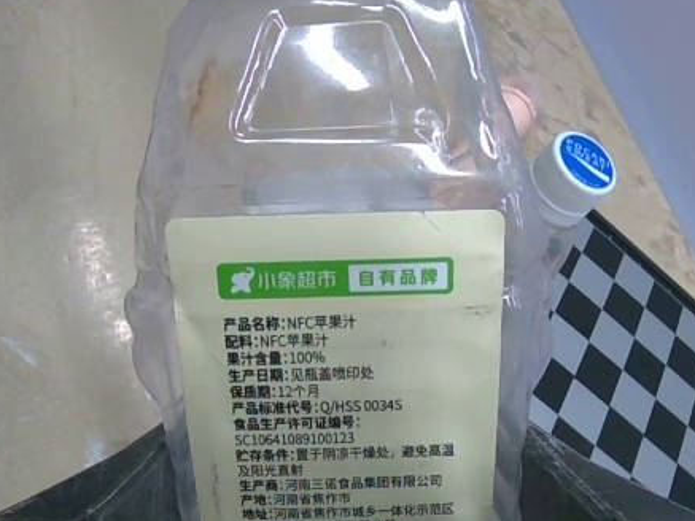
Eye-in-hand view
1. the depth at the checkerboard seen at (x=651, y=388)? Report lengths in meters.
about 0.482 m
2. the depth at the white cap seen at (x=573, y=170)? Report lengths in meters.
about 0.229 m
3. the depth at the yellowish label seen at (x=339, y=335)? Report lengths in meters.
about 0.095 m
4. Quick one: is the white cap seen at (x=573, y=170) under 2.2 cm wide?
no
